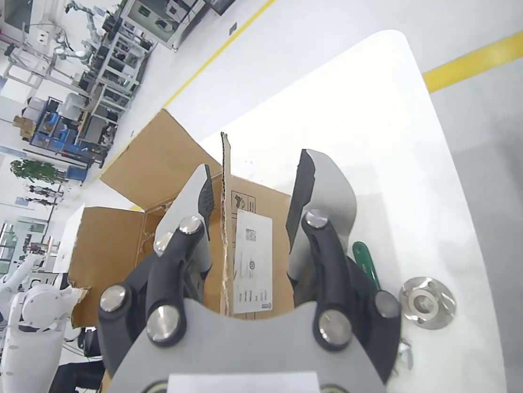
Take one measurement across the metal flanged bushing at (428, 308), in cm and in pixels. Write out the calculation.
Real size: about 5.6 cm
Endpoints: (428, 277), (428, 328)
Size in the image = 328 - 277 = 51 px
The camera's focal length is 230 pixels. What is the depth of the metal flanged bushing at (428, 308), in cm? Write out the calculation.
Distance from the camera = focal length * real size / size in the image = 230 * 5.6 / 51 = 25.3 cm
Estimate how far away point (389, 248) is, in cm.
29.2
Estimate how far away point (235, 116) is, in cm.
177.7
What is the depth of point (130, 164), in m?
0.39
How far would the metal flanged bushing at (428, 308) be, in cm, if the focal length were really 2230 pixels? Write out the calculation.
Distance from the camera = focal length * real size / size in the image = 2230 * 5.6 / 51 = 244.9 cm
